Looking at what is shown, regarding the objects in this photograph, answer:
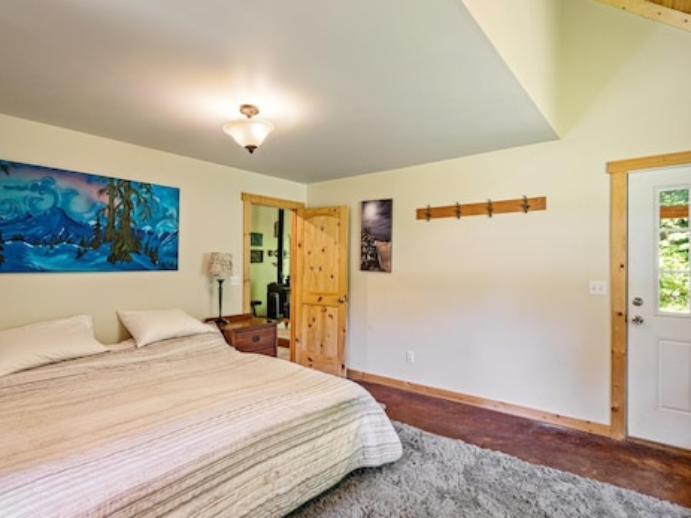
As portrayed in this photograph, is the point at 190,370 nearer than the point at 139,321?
Yes

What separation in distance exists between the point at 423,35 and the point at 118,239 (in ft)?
9.13

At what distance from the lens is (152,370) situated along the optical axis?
2475 mm

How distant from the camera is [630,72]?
115 inches

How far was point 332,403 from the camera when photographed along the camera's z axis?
7.01 ft

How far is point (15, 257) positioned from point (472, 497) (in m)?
3.30

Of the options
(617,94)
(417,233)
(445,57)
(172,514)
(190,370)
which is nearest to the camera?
(172,514)

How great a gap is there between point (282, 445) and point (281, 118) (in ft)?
6.72

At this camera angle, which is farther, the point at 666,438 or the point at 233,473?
the point at 666,438

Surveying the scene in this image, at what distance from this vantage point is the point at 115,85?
7.06 feet

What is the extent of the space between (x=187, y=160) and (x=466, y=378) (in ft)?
11.1

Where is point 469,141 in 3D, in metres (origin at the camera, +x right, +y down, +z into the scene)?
(1.03, -0.99, 3.23)

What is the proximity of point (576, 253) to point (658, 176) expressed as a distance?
741 millimetres

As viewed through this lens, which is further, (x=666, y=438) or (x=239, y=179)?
(x=239, y=179)

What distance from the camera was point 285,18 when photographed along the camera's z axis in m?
1.56

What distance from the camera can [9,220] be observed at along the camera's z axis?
2583 mm

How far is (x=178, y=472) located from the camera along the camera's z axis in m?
1.45

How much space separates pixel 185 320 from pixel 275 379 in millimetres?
1289

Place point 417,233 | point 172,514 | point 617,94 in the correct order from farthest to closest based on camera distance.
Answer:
point 417,233
point 617,94
point 172,514

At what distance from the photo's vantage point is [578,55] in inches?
122

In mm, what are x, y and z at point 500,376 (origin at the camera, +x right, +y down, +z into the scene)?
(1386, 1058, 3455)

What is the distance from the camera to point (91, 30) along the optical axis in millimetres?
1633

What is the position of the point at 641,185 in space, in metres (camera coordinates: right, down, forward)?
(2.17, -0.54, 2.85)
